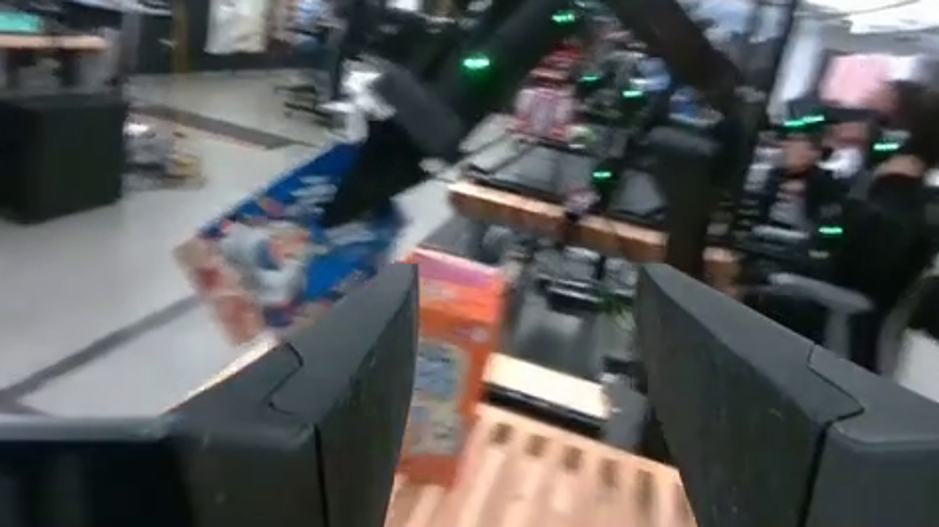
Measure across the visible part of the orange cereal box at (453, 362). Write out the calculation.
Actual size ≈ 14.9 cm
Endpoints: (451, 484), (455, 256)
Apparent size = √((455 - 451)² + (484 - 256)²) = 228 px
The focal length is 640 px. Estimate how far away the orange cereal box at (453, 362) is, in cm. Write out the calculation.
Depth = focal length · actual size / apparent size = 640 · 14.9 / 228 = 41.8 cm
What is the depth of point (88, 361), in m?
2.116
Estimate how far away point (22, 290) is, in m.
2.458
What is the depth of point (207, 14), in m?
4.708
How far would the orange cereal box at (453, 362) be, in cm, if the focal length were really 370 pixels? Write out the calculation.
Depth = focal length · actual size / apparent size = 370 · 14.9 / 228 = 24.2 cm
